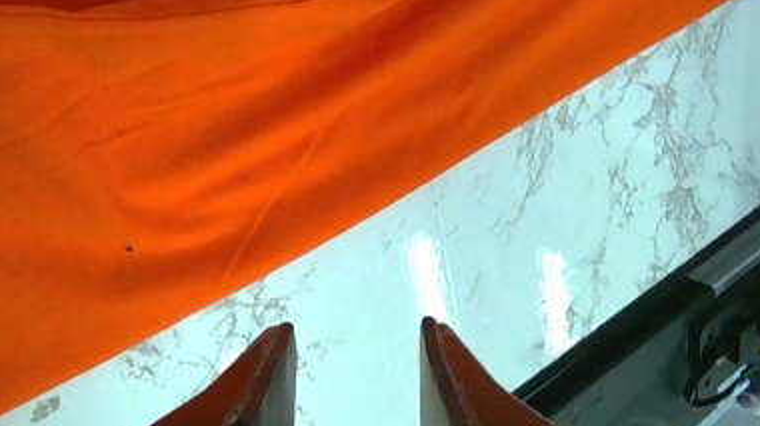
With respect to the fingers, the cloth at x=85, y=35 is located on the left.
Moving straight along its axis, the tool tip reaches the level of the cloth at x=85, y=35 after 0.094 m.
